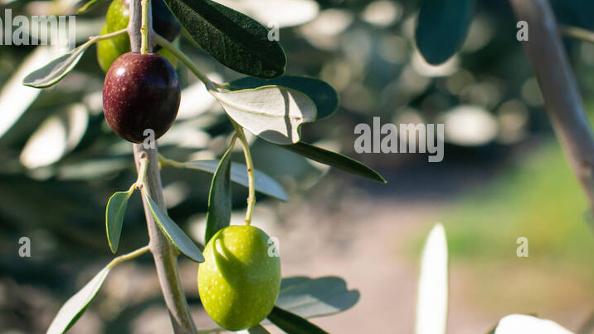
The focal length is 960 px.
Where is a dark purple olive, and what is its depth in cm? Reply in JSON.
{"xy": [140, 96], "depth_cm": 21.1}
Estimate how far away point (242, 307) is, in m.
0.229
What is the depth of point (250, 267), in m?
0.226
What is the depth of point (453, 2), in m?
0.248
